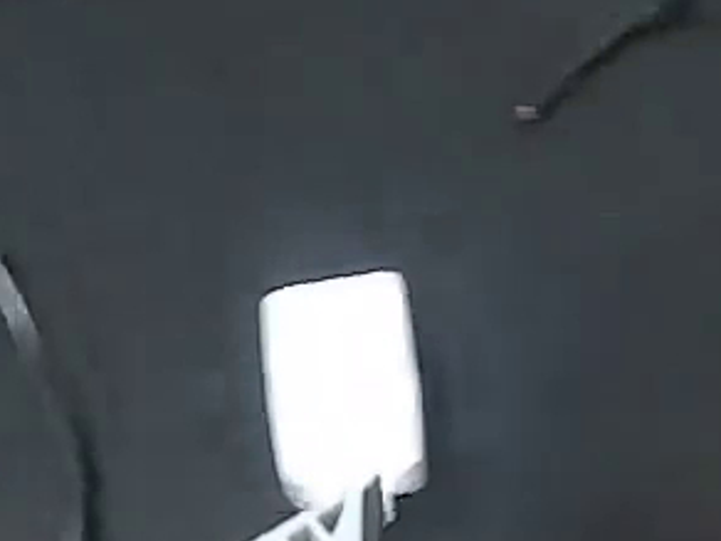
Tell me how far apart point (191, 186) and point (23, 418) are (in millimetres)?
74

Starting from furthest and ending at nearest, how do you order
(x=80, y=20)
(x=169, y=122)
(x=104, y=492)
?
(x=80, y=20), (x=169, y=122), (x=104, y=492)

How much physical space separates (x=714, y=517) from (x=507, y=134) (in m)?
0.116

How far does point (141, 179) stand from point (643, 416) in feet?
0.472

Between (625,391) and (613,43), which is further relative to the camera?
(613,43)

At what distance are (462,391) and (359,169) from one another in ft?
0.237

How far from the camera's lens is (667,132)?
0.293 metres

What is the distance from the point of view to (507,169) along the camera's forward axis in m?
0.292

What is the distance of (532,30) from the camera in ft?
1.047

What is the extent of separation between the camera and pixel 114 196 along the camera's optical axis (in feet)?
0.982

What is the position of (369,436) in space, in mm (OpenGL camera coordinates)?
(2, -35, -233)

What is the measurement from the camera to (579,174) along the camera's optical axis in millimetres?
288

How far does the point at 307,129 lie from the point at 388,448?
4.22 inches

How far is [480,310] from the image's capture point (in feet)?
0.879

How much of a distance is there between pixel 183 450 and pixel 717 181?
0.148 meters

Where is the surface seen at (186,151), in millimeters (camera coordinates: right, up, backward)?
(-46, 32, -306)

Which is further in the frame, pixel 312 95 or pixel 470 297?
pixel 312 95

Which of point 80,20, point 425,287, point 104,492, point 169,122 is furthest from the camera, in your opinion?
point 80,20

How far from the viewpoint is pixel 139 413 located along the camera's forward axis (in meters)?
0.261

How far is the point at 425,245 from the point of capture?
28.0 cm

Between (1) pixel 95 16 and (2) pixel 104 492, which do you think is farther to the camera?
(1) pixel 95 16

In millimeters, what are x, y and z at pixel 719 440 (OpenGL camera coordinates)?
(79, -38, -242)

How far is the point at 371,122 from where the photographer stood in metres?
0.306
